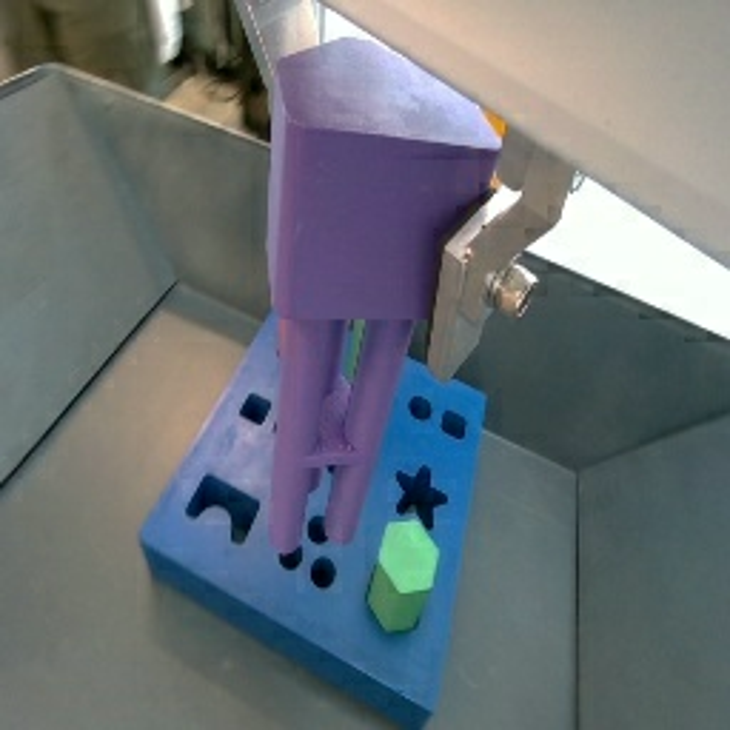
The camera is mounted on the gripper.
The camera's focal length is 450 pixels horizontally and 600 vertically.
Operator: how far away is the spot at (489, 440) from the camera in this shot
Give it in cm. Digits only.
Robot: 48.1
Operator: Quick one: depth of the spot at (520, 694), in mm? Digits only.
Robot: 349
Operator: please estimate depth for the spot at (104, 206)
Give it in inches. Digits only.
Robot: 19.4
